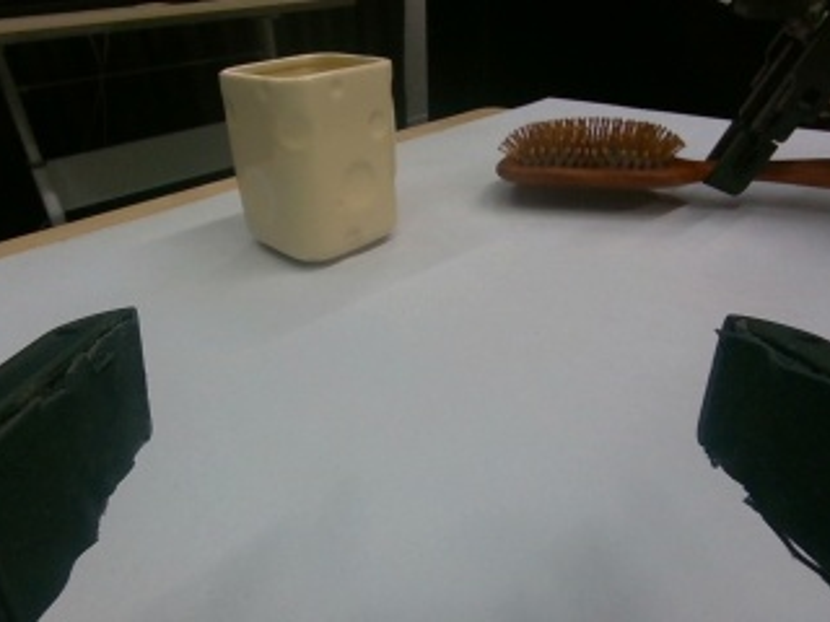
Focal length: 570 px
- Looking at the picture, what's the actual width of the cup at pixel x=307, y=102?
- 4 in
